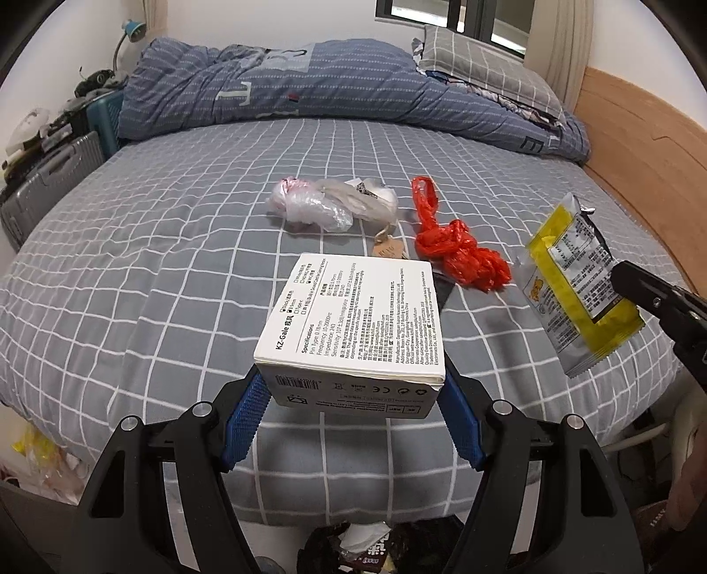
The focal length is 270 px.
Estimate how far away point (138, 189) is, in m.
0.403
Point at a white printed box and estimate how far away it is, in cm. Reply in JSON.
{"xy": [354, 322], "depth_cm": 10.3}
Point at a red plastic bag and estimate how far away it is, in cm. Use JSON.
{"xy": [455, 247], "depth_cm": 27.5}
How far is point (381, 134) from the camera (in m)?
0.677
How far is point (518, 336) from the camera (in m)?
0.228
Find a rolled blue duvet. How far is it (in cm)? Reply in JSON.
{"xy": [309, 84], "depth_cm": 65.1}
